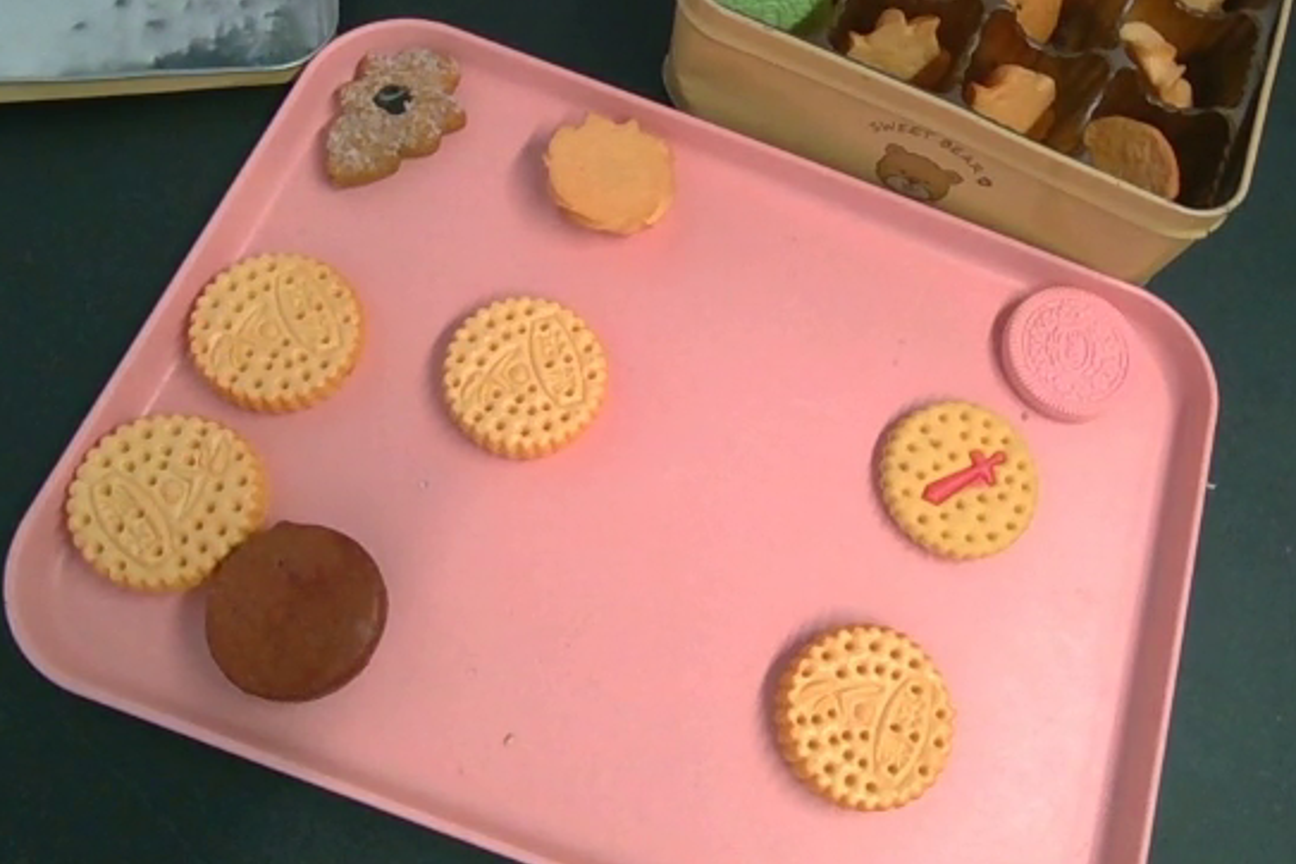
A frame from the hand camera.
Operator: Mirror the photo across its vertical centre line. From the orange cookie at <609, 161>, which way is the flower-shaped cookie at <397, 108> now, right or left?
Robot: right
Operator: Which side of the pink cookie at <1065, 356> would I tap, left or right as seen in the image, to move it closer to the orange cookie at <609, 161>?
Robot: right
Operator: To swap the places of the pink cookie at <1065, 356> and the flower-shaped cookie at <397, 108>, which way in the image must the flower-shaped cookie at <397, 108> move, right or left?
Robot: right
